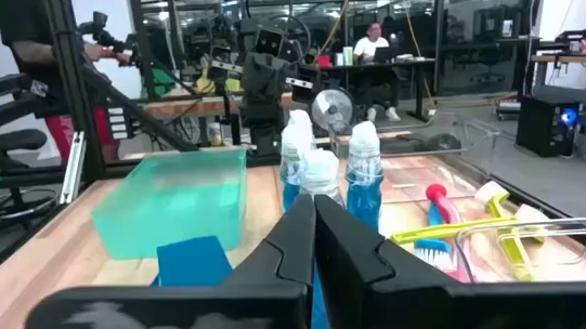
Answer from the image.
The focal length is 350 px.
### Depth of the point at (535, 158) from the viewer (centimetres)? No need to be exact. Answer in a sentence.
The point at (535, 158) lies at roughly 312 cm from the camera.

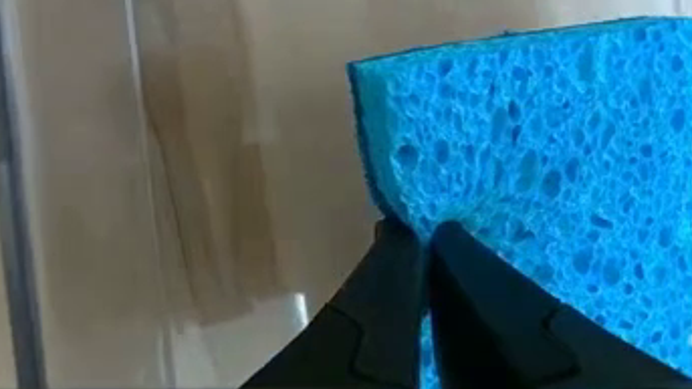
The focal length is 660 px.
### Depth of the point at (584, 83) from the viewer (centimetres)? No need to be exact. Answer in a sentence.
The point at (584, 83) lies at roughly 11 cm from the camera.

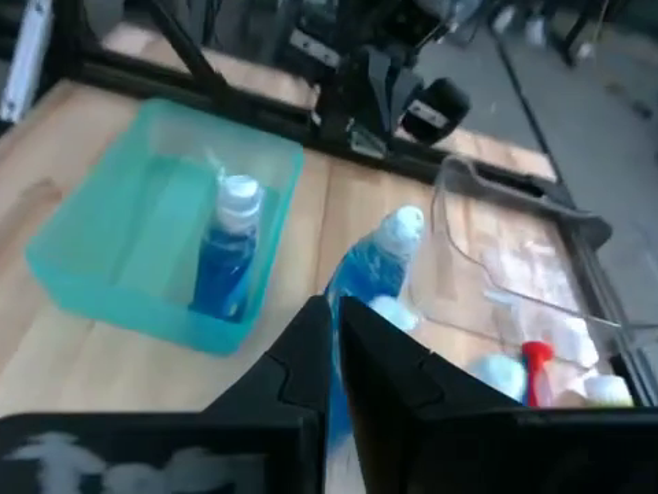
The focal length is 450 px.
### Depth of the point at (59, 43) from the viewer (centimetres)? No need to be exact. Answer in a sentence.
The point at (59, 43) lies at roughly 53 cm from the camera.

